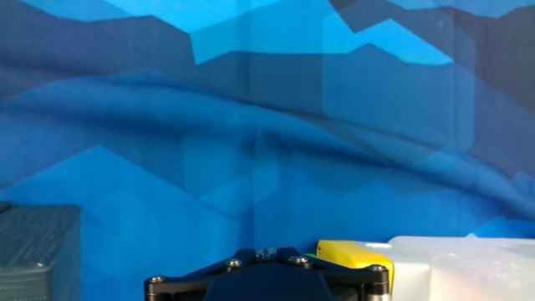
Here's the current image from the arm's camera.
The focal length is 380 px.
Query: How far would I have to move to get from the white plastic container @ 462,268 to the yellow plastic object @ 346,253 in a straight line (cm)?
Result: 8.3 cm
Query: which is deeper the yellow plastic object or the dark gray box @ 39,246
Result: the yellow plastic object
